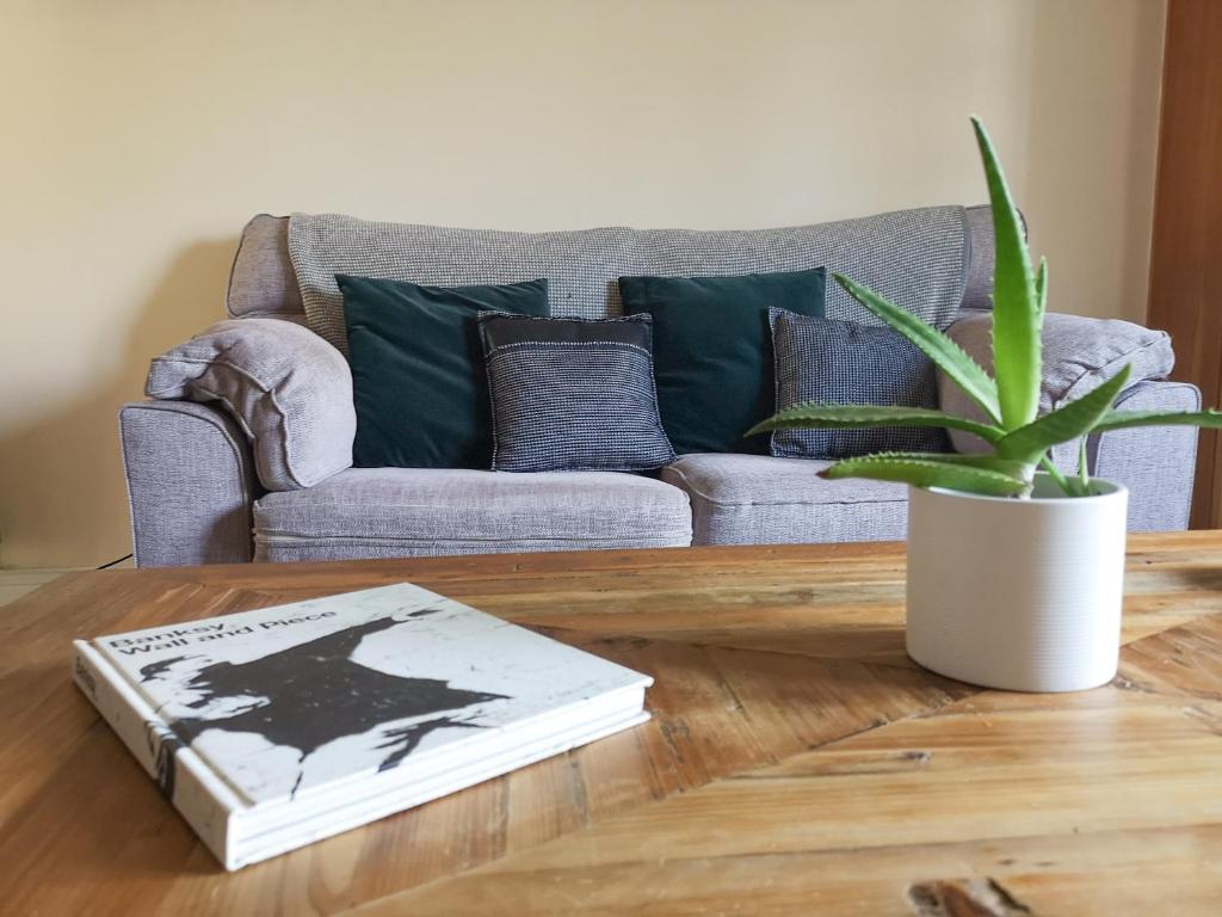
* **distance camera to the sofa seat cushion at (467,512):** 231 cm.
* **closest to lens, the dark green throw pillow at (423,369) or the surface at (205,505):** The surface at (205,505).
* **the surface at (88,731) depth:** 130 cm.
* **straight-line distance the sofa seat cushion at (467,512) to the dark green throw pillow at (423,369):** 53 cm.
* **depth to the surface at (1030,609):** 134 cm.
